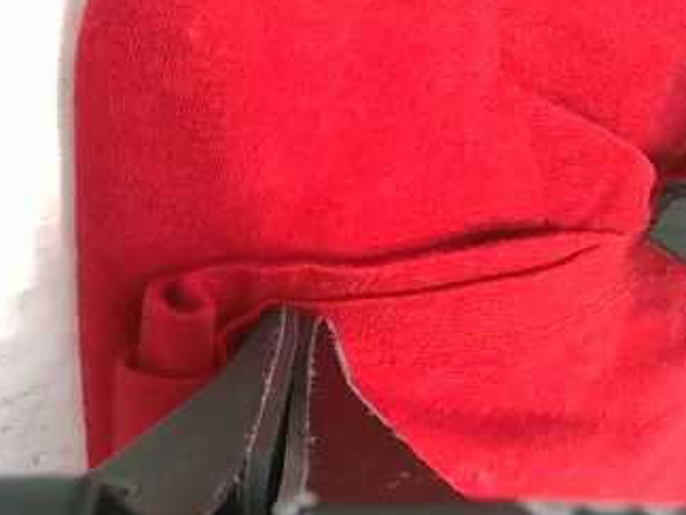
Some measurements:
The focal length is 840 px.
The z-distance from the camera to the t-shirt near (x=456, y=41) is 15.3cm.
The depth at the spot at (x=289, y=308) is 14.4cm.
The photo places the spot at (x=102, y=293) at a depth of 12.7cm.
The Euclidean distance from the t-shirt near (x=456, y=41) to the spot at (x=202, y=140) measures 5.4cm.
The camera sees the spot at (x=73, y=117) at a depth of 11.9cm.
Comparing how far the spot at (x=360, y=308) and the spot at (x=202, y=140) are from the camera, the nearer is the spot at (x=202, y=140).
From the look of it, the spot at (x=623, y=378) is 23.6cm from the camera.
